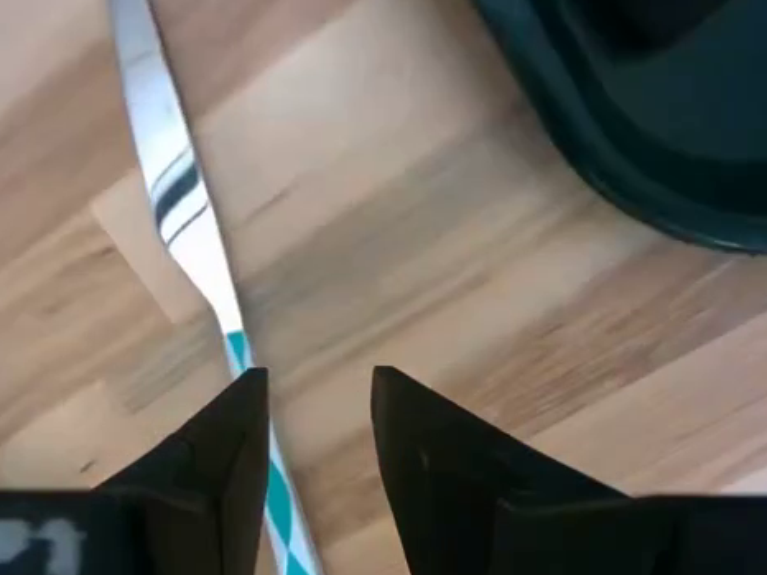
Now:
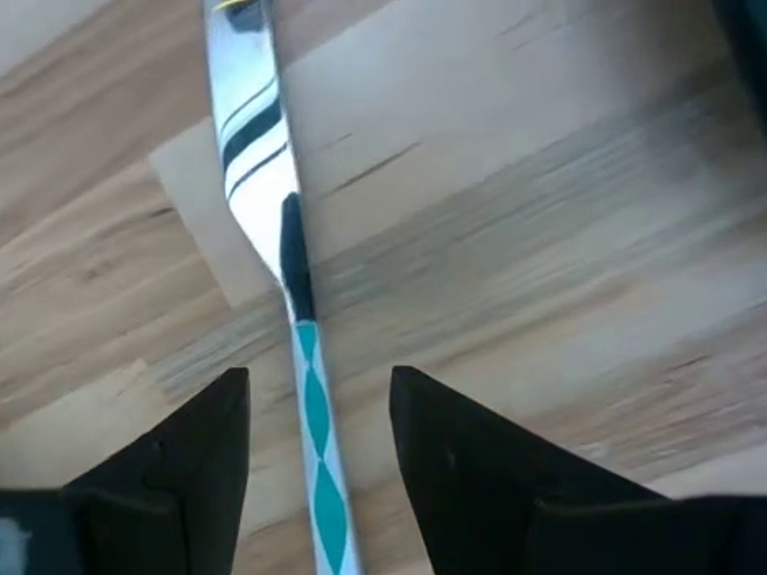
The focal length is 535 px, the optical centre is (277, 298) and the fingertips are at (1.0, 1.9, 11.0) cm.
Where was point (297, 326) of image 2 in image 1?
[228, 336]
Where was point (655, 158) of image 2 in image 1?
[500, 167]
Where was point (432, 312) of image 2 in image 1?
[339, 312]
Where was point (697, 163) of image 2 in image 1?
[528, 170]
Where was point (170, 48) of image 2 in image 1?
[98, 116]
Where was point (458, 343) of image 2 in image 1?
[364, 335]
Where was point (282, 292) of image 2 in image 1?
[212, 308]
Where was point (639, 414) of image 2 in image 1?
[521, 376]
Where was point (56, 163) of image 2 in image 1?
[12, 219]
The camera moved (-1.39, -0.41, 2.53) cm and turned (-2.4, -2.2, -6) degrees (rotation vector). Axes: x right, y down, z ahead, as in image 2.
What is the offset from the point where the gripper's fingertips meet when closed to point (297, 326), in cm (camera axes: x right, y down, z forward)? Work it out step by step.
In image 1: (228, 336)
Lens distortion: small
With the camera's turn undone = (228, 336) rotated by (2.4, 2.2, 6) degrees = (246, 309)
Shift in x = 246 - 297 = -51 px
Pixels from centre = 246 - 277 = -31 px
Depth = (focal length × move right - pixels from centre × move ahead) / shift = (535 × (-1.39) - (-31) × 2.53) / (-51) = (-743.65 - (-78.43)) / (-51) = -665.22 / (-51) = 13.0 cm
Right of the camera = (x - centre x) × depth / focal length = (297 - 277) × 13.0 / 535 = 0.5 cm
Down from the camera = (y - centre y) × depth / focal length = (326 - 298) × 13.0 / 535 = 0.7 cm
Offset = (right, down, depth) - fingertips = (0.5, 0.7, 13.0) - (1.0, 1.9, 11.0) = (-0.5, -1.2, 2.0) cm
Between the fingers? no
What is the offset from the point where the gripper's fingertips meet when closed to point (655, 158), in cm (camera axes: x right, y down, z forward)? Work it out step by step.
In image 1: (500, 167)
Lens distortion: small
With the camera's turn undone = (500, 167) rotated by (2.4, 2.2, 6) degrees = (541, 166)
Shift in x = 541 - 655 = -114 px
Pixels from centre = 541 - 277 = 264 px
Depth = (focal length × move right - pixels from centre × move ahead) / shift = (535 × (-1.39) - 264 × 2.53) / (-114) = (-743.65 - 667.92) / (-114) = -1411.57 / (-114) = 12.4 cm
Right of the camera = (x - centre x) × depth / focal length = (655 - 277) × 12.4 / 535 = 8.8 cm
Down from the camera = (y - centre y) × depth / focal length = (158 - 298) × 12.4 / 535 = -3.2 cm
Offset = (right, down, depth) - fingertips = (8.8, -3.2, 12.4) - (1.0, 1.9, 11.0) = (7.8, -5.1, 1.4) cm
Between the fingers? no
